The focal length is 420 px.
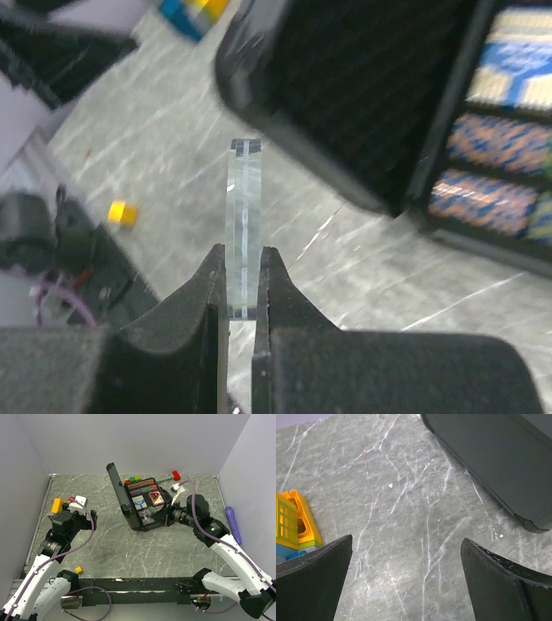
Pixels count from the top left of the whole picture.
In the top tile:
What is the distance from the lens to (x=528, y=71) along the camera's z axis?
1.145 feet

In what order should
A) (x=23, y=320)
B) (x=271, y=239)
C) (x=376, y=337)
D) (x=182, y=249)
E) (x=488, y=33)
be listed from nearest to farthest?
(x=376, y=337) < (x=488, y=33) < (x=271, y=239) < (x=182, y=249) < (x=23, y=320)

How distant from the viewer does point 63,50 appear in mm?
295

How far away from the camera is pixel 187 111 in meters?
0.593

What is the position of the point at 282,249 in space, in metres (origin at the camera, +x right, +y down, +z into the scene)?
(0.007, 0.046, 0.468)

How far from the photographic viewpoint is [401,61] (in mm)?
330

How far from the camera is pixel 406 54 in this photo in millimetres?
332

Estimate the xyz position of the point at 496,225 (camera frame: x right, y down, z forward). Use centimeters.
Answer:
(17.0, 1.4, 33.0)

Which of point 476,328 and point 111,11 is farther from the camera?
point 111,11

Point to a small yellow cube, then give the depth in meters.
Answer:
[123,211], 0.562 meters

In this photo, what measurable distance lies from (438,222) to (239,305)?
270 millimetres

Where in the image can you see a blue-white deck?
[529,61]

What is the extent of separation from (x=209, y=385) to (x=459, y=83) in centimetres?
37.0

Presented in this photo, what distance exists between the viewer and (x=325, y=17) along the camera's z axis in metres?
0.245

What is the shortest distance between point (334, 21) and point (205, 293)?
0.208 m

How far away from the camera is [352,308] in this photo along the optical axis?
0.417 meters

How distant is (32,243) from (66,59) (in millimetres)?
257

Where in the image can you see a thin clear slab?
[244, 211]

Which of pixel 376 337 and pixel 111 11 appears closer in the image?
pixel 376 337

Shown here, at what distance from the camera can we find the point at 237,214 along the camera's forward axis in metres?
0.132
